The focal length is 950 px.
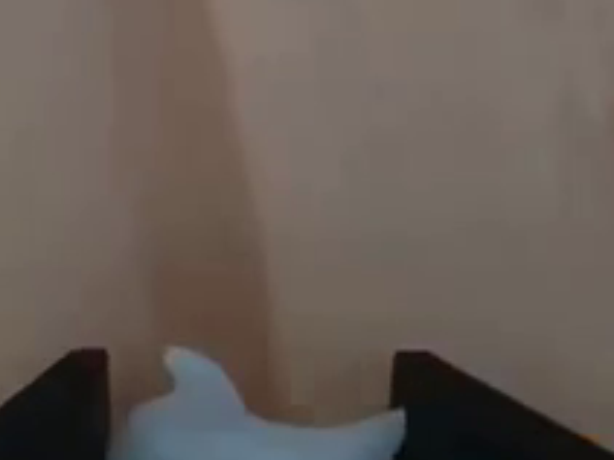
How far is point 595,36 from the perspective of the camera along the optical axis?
0.413ft

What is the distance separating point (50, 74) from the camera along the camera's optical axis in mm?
116

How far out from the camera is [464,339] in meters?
0.119

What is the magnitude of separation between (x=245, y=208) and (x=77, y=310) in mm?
24

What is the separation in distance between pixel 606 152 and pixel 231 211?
48 millimetres

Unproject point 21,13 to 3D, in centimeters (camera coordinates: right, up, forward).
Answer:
(-3.6, 2.8, 11.6)

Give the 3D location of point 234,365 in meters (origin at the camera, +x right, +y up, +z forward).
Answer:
(-0.009, -0.016, 0.115)

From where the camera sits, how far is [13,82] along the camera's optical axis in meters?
0.115

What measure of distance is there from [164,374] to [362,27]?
0.050 meters

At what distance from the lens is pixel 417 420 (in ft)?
0.325

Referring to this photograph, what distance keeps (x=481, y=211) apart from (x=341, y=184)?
0.058 feet

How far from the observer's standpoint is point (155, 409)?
4.24 inches

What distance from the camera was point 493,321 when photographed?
120 mm

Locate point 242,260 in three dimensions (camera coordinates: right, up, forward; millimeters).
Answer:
(-8, -4, 116)

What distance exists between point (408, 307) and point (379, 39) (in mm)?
34

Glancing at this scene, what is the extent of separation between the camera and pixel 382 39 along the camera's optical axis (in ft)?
0.400

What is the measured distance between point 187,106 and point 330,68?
1.9 centimetres

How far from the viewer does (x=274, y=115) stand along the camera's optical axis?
4.68 inches
